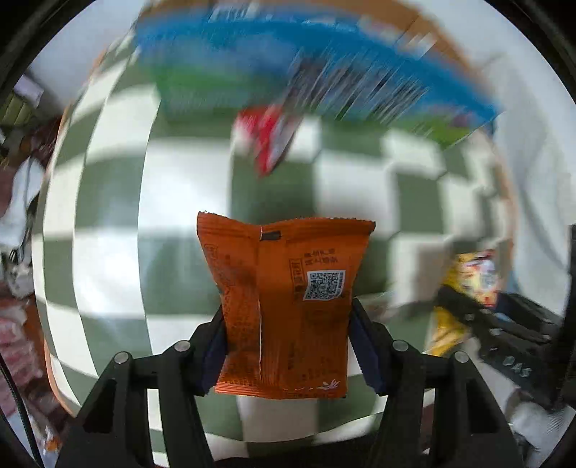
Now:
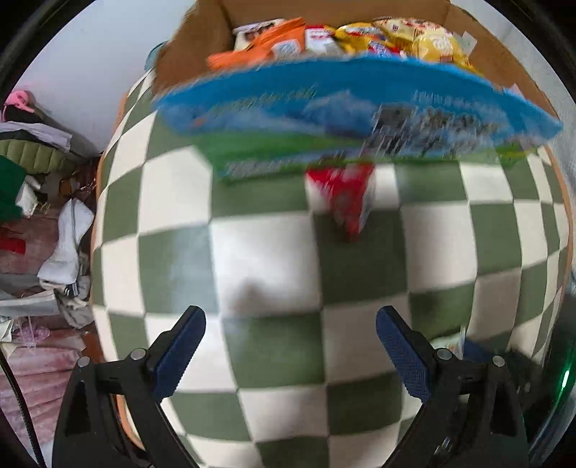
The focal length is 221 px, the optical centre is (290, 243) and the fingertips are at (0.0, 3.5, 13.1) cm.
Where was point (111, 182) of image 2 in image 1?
[73, 119]
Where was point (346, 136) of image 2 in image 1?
[270, 78]
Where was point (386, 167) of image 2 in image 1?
[313, 119]
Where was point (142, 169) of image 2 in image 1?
[103, 105]
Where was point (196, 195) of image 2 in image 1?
[141, 128]
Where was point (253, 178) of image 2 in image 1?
[191, 116]
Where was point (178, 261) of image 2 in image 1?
[113, 186]
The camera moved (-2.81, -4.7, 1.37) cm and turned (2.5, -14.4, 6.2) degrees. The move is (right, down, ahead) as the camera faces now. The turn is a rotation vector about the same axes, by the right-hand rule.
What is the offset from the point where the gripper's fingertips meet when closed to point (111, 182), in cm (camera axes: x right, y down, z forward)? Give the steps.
Same point in image 1: (73, 119)
Lens distortion: too large to triangulate
Depth ≈ 19.7 cm
Right of the camera ≈ -21.9 cm
Down from the camera ≈ -7.5 cm
From the fingertips = (right, down, depth) − fingertips = (-21.9, -7.5, 19.7) − (0.0, 3.5, 13.1) = (-21.9, -11.0, 6.6) cm
Would the fingertips close on that exact spot? no
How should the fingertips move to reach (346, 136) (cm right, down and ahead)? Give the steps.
Same point in image 1: (270, 78)
Lens distortion: too large to triangulate
Depth ≈ 12.2 cm
Right of the camera ≈ 3.5 cm
Down from the camera ≈ -6.6 cm
From the fingertips = (right, down, depth) − fingertips = (3.5, -6.6, 12.2) − (0.0, 3.5, 13.1) = (3.5, -10.1, -0.9) cm
Would the fingertips close on that exact spot? no
